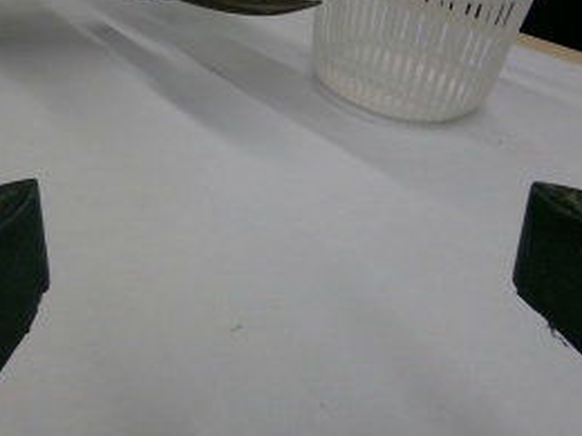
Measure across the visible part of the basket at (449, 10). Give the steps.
Physical size: about 12.1 cm
Edge pixels: (318, 10), (527, 10)
Size in pixels = 527 - 318 = 209 px
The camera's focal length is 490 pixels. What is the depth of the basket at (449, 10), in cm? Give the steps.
Distance = focal length * physical size / size in pixels = 490 * 12.1 / 209 = 28.4 cm
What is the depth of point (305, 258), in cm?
22.2
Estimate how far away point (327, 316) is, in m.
0.198
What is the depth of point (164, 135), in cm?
29.9
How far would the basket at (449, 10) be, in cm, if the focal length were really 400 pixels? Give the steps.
Distance = focal length * physical size / size in pixels = 400 * 12.1 / 209 = 23.2 cm
